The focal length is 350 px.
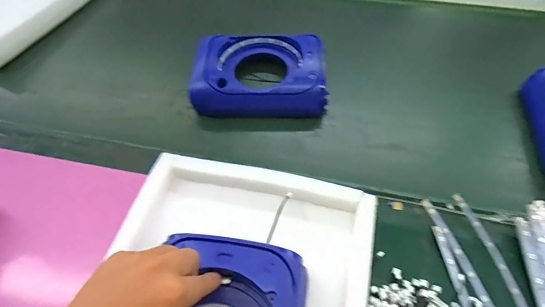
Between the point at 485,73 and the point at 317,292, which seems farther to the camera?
the point at 485,73

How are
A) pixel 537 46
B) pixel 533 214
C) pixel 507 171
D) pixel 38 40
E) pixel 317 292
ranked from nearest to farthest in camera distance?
pixel 317 292
pixel 533 214
pixel 507 171
pixel 38 40
pixel 537 46

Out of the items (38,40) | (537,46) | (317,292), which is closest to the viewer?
(317,292)

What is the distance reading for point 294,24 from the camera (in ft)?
2.979

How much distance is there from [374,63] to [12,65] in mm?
848

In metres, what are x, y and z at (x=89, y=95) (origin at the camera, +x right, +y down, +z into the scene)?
(-0.383, -0.121, 0.734)

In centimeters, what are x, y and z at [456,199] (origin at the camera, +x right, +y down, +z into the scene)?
(24.8, 6.3, 47.2)

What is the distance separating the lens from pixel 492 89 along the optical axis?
0.900 metres

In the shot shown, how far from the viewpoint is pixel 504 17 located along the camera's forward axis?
2.683ft

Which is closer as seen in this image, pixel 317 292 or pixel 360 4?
pixel 317 292

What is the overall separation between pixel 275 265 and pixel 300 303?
0.045 metres

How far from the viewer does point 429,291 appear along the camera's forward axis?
39.5 cm

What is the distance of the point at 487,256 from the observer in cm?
43.6

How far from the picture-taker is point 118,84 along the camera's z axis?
0.777 metres

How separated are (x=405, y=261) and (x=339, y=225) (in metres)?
0.091

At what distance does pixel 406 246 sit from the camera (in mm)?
444

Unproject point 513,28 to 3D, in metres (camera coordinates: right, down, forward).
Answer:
(0.564, -0.292, 0.819)

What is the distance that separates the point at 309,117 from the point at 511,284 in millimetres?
353

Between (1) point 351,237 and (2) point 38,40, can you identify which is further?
(2) point 38,40

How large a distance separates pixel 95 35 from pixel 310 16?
51.9cm

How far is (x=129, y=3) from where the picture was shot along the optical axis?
84.7 centimetres

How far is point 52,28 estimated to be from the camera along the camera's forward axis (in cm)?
75.2

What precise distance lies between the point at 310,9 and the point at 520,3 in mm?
477
